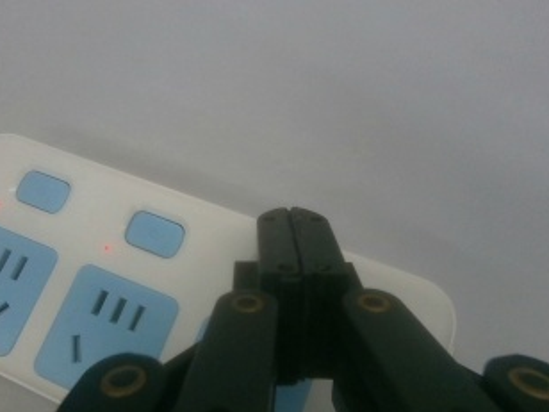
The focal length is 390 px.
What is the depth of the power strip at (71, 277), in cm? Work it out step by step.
Physical size ≈ 6.8 cm
Endpoints: (21, 382), (122, 174)
Apparent size = √((122 - 21)² + (382 - 174)²) = 231 px
Distance = focal length · physical size / apparent size = 390 · 6.8 / 231 = 11.5 cm
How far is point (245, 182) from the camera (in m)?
0.154
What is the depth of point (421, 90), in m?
0.159
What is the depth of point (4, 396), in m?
0.138
